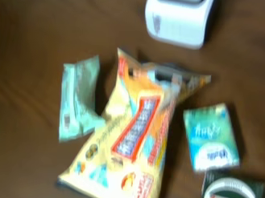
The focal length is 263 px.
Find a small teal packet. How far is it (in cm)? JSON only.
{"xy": [212, 135], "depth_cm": 30.6}
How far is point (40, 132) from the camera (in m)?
0.417
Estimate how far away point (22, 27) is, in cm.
50.7
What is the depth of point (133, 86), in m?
0.341
